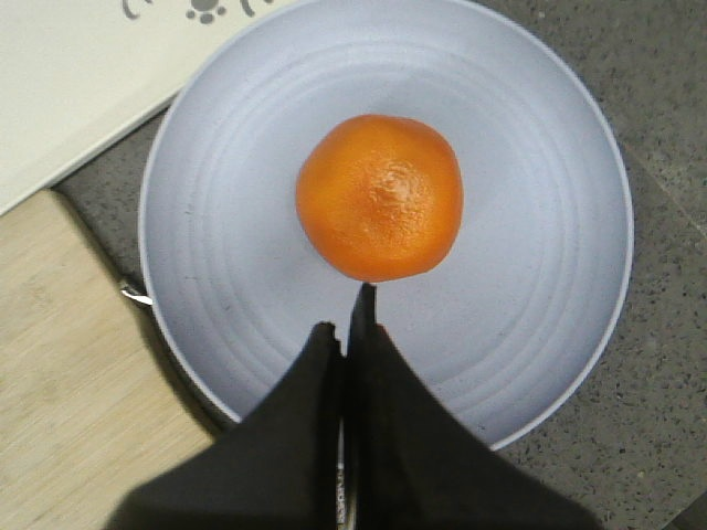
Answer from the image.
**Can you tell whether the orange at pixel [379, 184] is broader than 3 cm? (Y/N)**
Y

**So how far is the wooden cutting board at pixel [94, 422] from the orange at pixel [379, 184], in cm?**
17.0 cm

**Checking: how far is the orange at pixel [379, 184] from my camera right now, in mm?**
218 mm

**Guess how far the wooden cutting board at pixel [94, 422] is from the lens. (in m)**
0.251 m

